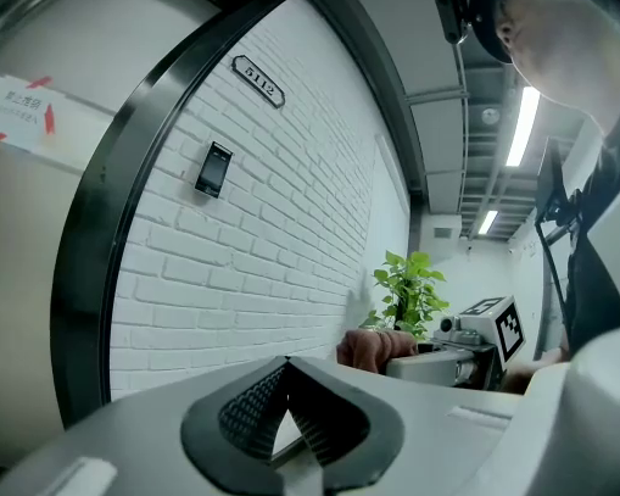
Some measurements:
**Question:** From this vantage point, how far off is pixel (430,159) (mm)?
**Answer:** 2341 mm

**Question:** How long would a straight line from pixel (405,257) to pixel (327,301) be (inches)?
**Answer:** 107.8 in

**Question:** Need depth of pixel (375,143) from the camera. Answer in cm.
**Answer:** 173.9 cm

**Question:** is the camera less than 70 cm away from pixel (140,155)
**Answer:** yep

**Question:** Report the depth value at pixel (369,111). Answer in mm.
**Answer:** 1660 mm

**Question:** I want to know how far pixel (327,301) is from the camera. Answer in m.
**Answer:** 1.009 m

